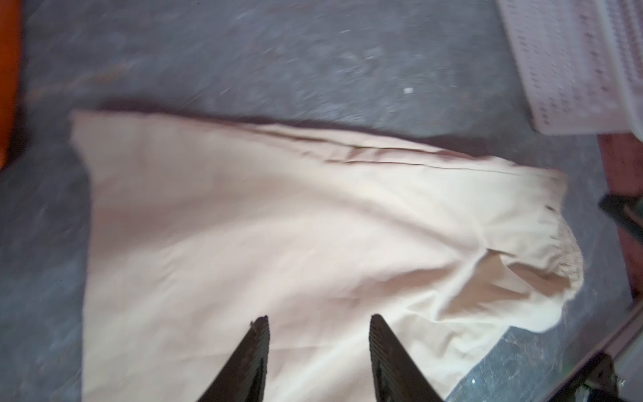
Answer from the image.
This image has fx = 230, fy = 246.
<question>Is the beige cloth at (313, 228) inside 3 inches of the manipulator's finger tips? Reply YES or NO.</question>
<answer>NO</answer>
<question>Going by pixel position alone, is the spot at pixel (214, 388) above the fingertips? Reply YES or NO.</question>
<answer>NO.</answer>
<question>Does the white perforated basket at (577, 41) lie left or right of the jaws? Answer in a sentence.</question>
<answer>I'd say right.</answer>
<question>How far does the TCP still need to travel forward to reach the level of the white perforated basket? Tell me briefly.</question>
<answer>Around 10.7 inches to go.</answer>
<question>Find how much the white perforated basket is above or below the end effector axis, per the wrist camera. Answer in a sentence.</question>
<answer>Go 5.0 inches up.</answer>
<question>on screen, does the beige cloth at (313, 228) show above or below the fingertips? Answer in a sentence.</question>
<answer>In the image, the beige cloth at (313, 228) is above the fingertips.</answer>
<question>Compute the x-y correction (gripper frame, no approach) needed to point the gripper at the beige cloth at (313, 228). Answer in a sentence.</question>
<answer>Move the gripper 0.1 inches left and 1.3 inches down.</answer>
